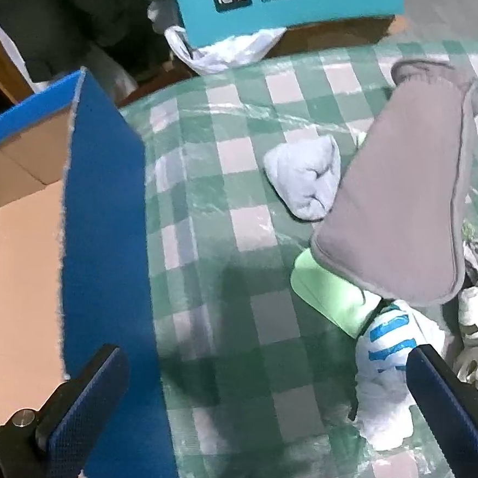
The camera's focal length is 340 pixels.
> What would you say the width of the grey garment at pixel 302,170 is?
5.0 centimeters
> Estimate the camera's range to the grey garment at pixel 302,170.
22.1 centimeters
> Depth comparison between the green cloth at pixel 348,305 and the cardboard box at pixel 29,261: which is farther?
the cardboard box
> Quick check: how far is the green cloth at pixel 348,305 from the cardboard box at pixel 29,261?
30.5 centimeters
